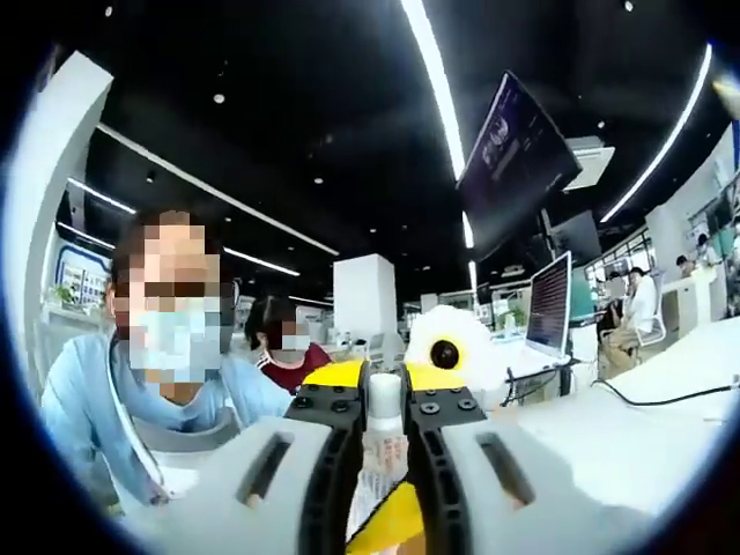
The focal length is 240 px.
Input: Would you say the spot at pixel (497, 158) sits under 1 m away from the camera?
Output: Yes.
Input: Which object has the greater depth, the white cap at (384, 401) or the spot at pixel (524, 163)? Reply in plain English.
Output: For the white cap at (384, 401) versus the spot at pixel (524, 163), the deeper object is the spot at pixel (524, 163).
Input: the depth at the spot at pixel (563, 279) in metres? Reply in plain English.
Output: From where the picture was taken, the spot at pixel (563, 279) is about 0.47 m away.
